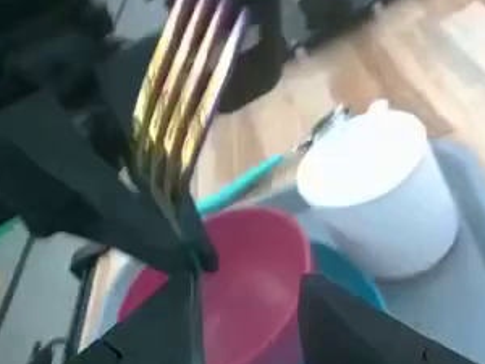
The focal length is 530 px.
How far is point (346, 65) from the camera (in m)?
0.614
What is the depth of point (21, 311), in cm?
245.7
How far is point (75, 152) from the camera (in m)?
0.168
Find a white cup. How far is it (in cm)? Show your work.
Position in the image: (372, 207)
Edges: (320, 219), (441, 168)
Size in pixels = √((441 - 320)² + (219 - 168)²) = 131 px
True size ≈ 8.0 cm
Depth = focal length × true size / size in pixels = 530 × 8.0 / 131 = 32.4 cm
